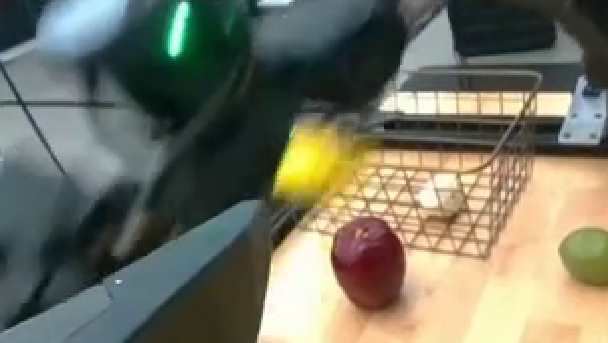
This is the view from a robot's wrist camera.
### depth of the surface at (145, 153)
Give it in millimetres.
245 mm

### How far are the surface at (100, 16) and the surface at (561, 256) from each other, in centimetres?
48.2 cm

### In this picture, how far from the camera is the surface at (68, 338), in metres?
0.068 m

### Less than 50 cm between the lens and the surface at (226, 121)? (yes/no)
Yes

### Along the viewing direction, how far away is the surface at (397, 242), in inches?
23.8 in

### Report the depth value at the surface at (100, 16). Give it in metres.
0.250 m

